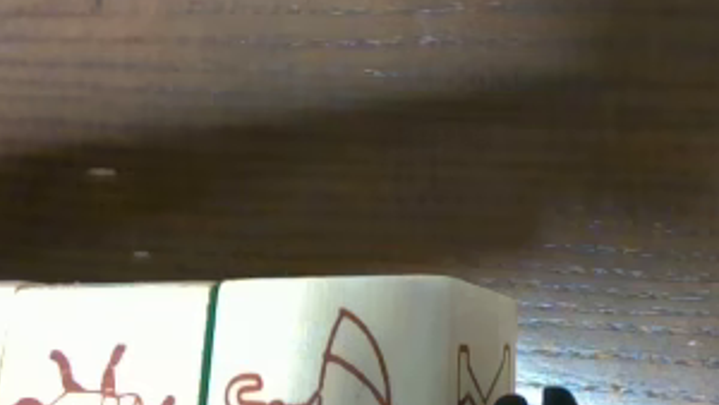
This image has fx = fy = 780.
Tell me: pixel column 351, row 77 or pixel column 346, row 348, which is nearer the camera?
pixel column 346, row 348
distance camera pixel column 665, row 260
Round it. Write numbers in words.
thirteen centimetres
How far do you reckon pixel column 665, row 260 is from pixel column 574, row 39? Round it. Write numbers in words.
four centimetres
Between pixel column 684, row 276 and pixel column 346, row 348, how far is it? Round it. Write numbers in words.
seven centimetres
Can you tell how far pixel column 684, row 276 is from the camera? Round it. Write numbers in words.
thirteen centimetres
